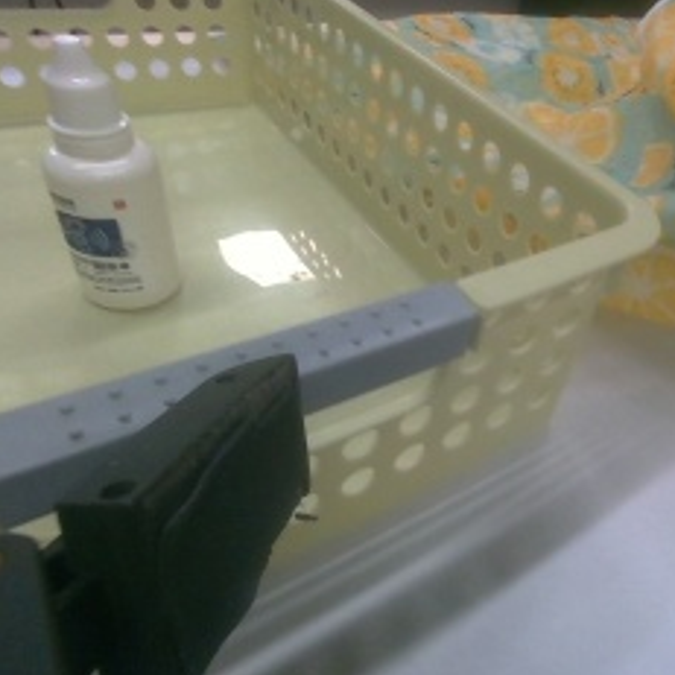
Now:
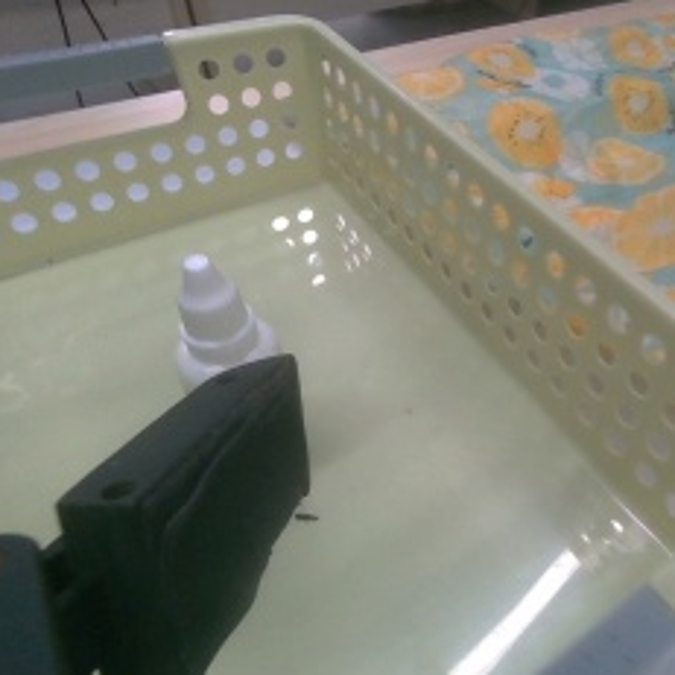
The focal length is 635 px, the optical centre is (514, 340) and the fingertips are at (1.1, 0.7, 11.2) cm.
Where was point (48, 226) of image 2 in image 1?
out of view
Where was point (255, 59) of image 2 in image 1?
out of view
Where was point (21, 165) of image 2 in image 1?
out of view
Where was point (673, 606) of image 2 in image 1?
[474, 298]
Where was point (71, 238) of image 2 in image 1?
out of view
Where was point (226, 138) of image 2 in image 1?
[151, 38]
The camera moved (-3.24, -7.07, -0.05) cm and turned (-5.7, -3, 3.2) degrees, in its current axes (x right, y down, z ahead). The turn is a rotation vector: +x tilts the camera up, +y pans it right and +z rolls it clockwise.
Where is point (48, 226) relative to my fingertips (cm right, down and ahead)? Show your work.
In image 1: out of view, so can't triangulate
Depth ≈ 26.9 cm
Right of the camera ≈ -20.0 cm
Down from the camera ≈ -4.9 cm
Offset = (right, down, depth) − fingertips = (-20.0, -4.9, 26.9) − (1.1, 0.7, 11.2) = (-21.1, -5.6, 15.7) cm
Would the fingertips close on that exact spot? no
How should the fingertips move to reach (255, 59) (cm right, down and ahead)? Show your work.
In image 1: out of view, so can't triangulate
Depth ≈ 28.4 cm
Right of the camera ≈ -11.7 cm
Down from the camera ≈ -12.7 cm
Offset = (right, down, depth) − fingertips = (-11.7, -12.7, 28.4) − (1.1, 0.7, 11.2) = (-12.8, -13.4, 17.2) cm
Would the fingertips close on that exact spot? no
